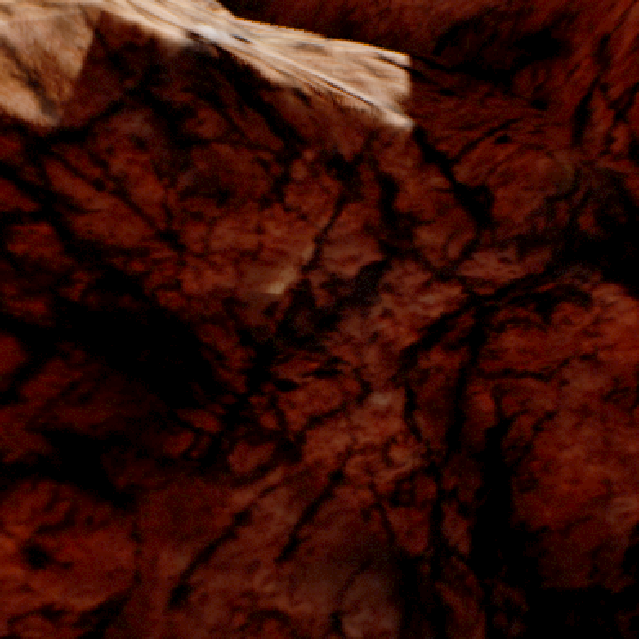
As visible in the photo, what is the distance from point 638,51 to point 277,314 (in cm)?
467

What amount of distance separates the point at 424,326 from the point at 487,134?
93.3 inches

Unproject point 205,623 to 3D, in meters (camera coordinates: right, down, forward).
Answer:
(-0.89, 2.40, 4.01)

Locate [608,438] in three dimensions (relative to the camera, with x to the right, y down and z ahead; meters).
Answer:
(2.86, 1.18, 4.93)

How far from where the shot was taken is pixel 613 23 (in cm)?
584

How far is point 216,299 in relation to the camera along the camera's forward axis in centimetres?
467

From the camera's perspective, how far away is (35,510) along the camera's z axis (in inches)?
163

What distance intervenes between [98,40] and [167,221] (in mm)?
1592

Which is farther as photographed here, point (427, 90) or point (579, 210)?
point (427, 90)

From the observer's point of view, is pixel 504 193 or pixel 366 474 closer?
pixel 366 474

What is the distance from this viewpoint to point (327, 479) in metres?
4.43

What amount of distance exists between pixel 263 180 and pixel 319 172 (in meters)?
0.57

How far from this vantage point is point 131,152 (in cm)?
465

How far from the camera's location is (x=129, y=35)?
4782 mm

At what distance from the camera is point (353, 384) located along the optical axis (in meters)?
4.68

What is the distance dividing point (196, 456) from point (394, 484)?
1784 mm

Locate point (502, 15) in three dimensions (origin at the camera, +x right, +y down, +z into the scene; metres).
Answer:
(2.45, -4.00, 7.12)

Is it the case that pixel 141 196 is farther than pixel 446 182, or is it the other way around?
pixel 446 182

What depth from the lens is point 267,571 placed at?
4.17 meters

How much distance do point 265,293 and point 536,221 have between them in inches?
114

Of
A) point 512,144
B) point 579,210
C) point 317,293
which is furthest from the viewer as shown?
point 512,144

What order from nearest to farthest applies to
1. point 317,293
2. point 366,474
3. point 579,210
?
point 366,474, point 317,293, point 579,210

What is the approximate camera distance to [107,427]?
4.80 m
